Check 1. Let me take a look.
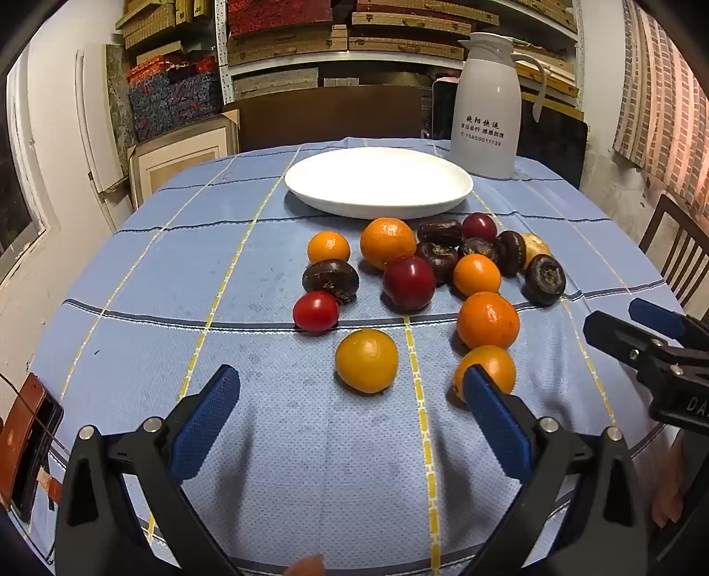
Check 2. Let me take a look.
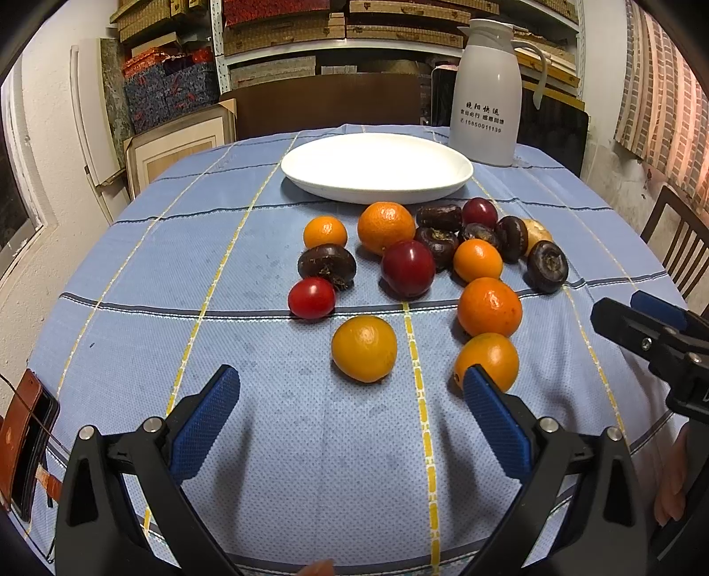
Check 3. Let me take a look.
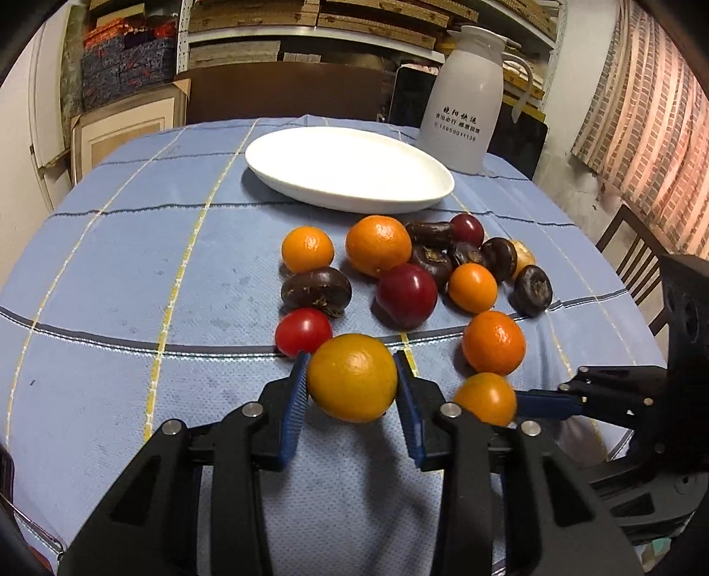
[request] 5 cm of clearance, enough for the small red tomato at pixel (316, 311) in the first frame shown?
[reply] yep
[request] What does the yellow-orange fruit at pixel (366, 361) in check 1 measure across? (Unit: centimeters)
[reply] Looks like 3.6 cm.
